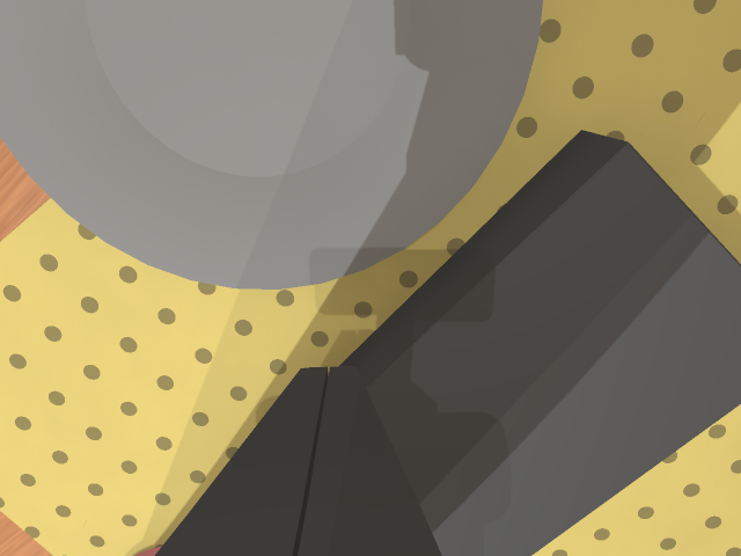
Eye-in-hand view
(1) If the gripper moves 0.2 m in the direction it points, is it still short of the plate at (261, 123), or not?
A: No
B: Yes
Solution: A: No
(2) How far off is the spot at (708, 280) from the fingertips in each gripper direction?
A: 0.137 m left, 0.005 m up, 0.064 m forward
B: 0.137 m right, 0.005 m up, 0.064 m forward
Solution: B: 0.137 m right, 0.005 m up, 0.064 m forward
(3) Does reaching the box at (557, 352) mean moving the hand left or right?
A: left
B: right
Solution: B: right
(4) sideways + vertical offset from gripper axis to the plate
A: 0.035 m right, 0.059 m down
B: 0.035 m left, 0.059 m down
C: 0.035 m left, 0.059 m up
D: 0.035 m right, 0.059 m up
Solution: C: 0.035 m left, 0.059 m up
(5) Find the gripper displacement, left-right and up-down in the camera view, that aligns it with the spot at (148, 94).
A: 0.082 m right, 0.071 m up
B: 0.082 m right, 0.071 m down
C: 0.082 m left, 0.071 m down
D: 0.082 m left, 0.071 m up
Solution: D: 0.082 m left, 0.071 m up
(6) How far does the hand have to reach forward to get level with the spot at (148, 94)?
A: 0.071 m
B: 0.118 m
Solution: B: 0.118 m
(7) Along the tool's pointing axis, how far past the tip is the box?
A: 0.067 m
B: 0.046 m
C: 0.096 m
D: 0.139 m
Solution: A: 0.067 m
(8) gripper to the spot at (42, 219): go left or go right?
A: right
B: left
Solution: B: left
